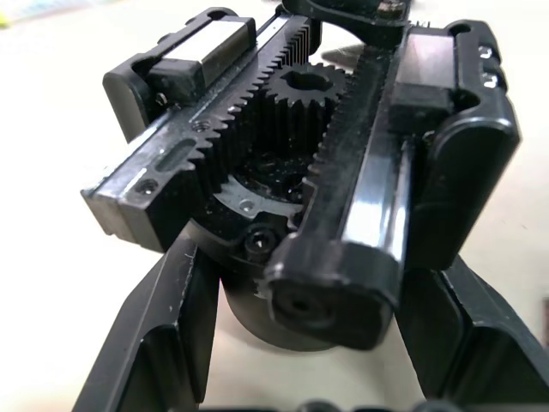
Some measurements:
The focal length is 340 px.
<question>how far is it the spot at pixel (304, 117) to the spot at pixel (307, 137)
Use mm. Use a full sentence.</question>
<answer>Going straight from the spot at pixel (304, 117) to the spot at pixel (307, 137) covers 4 mm.</answer>
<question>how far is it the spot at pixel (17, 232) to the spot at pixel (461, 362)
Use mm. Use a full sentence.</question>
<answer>Going straight from the spot at pixel (17, 232) to the spot at pixel (461, 362) covers 161 mm.</answer>
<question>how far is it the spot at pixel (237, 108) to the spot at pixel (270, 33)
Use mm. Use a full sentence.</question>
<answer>Going straight from the spot at pixel (237, 108) to the spot at pixel (270, 33) covers 31 mm.</answer>
